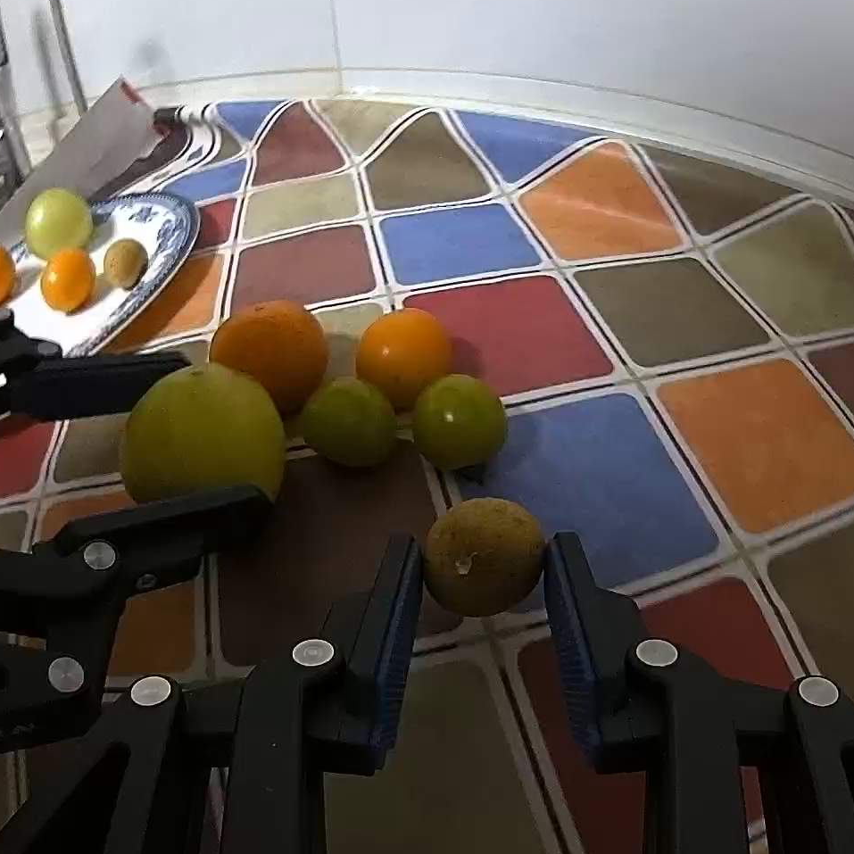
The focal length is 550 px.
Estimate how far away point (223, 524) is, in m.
0.121
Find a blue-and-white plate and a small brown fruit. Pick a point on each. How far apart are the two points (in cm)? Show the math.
Blue-and-white plate: pixel (164, 223), depth ~ 28.0 cm
Small brown fruit: pixel (486, 545), depth ~ 11.2 cm
Difference across the image ~ 23.6 cm
Depth difference = 28.0 - 11.2 = 16.8 cm
Total distance = sqrt(difference across the image**2 + depth difference**2) = sqrt(23.6**2 + 16.8**2) = 29.0 cm
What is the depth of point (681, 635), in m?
0.131
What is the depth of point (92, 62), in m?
0.410
